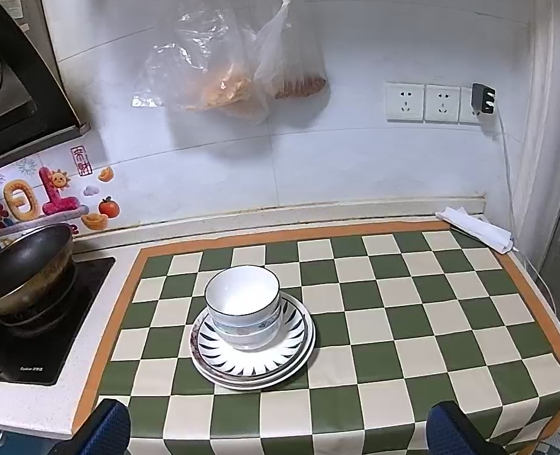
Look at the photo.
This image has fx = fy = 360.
Prompt: Let me know the depth of pixel (424,322). Give it in cm. Leave out the unit.
Response: 57.5

Prompt: Under 100 cm from the camera, pixel (78,29)? Write 1 for yes and 0 for no.
Response: 1

Prompt: what is distance of pixel (522,55) to the camera
Give it in cm. Leave out the unit.
Response: 63.2

Prompt: Need to know how much deeper pixel (338,93) is than pixel (167,368). Give it in cm. Leave out the unit.
Response: 17.1

Prompt: Camera distance of pixel (313,414) (cm)? Leave out the unit.
Response: 45.5

Prompt: Is distance camera to pixel (325,135) smaller than 36 cm? Write 1 for yes and 0 for no.
Response: 0

Prompt: How far is pixel (424,322) away from pixel (167,368) (cm)? Leave out the unit.
Response: 44.4

